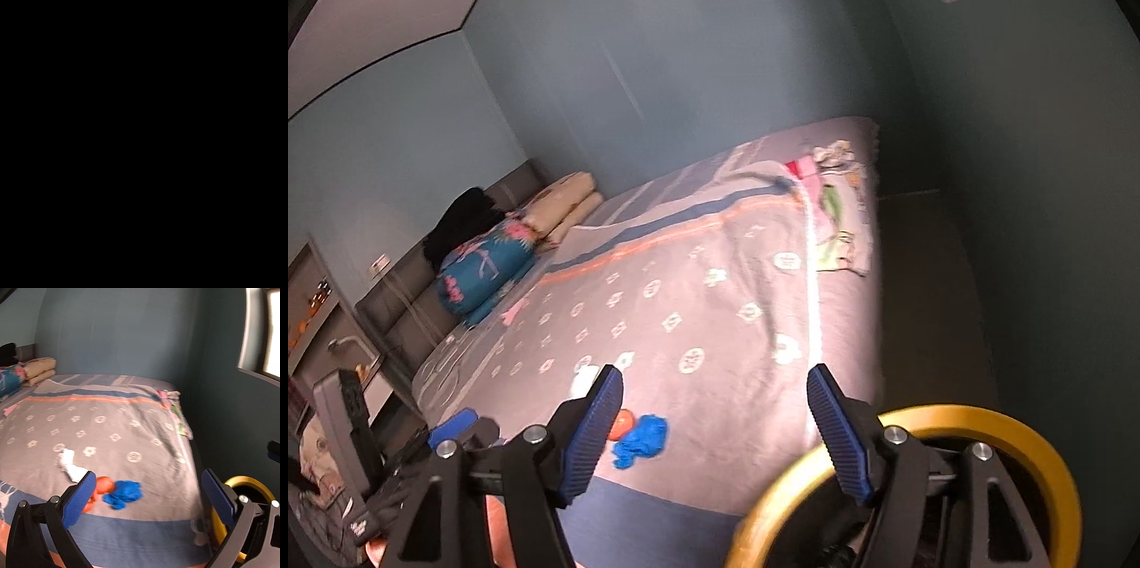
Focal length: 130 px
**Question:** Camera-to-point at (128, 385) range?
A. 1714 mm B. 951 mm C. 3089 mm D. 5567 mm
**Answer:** B. 951 mm

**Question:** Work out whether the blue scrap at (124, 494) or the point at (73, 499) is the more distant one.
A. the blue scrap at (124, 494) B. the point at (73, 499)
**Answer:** A. the blue scrap at (124, 494)

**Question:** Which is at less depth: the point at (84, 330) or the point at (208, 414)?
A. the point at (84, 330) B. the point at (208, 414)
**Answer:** B. the point at (208, 414)

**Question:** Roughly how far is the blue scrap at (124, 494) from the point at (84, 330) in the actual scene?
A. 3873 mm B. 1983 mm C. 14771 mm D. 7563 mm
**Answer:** B. 1983 mm

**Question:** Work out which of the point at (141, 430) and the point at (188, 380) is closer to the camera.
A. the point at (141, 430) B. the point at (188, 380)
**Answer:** A. the point at (141, 430)

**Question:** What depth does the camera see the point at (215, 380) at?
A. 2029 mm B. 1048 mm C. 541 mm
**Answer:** B. 1048 mm

